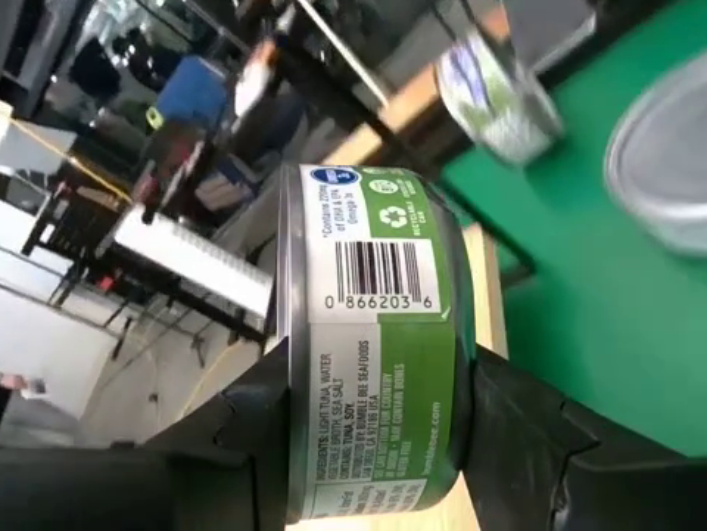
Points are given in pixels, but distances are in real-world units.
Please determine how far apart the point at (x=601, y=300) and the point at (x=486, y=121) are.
11.0cm
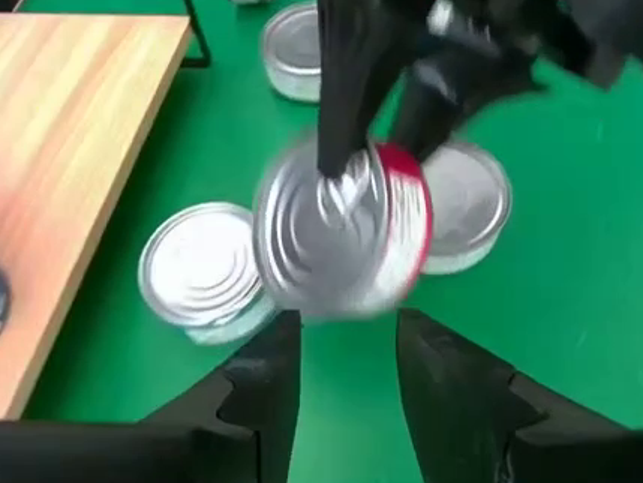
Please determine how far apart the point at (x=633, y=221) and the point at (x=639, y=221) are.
0.3cm
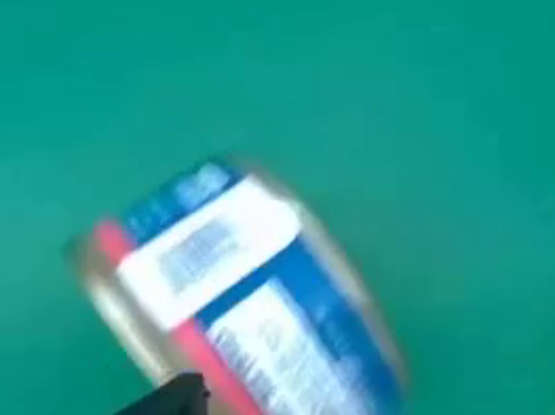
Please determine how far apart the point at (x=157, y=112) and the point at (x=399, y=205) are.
8.1cm
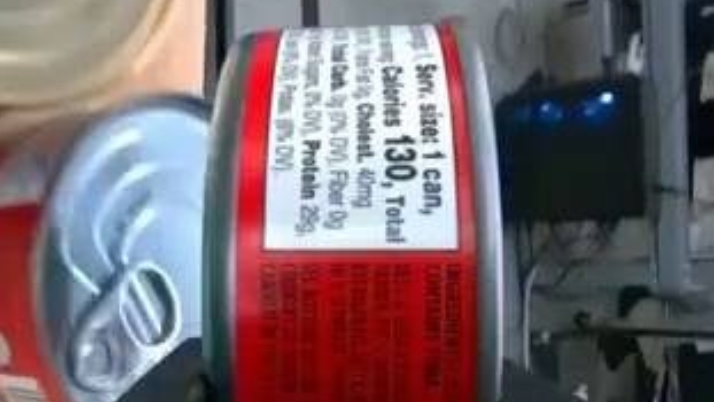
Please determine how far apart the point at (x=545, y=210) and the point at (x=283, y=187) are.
261.4cm
